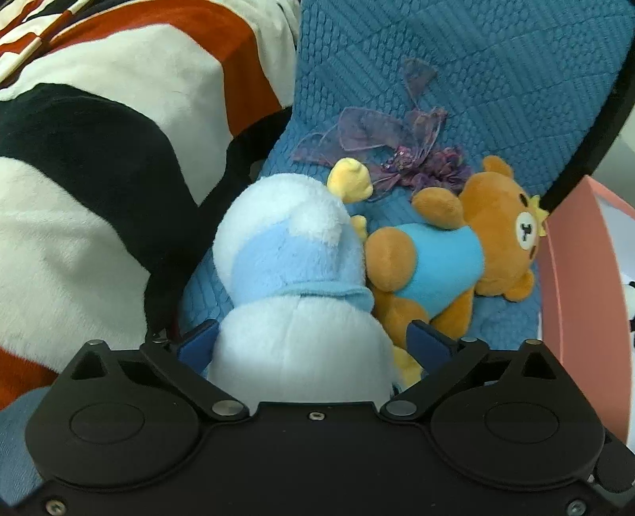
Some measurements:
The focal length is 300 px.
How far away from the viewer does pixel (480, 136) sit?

11.4 in

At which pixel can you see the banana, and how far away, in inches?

not in the image

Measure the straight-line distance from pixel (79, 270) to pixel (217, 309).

5.6 in

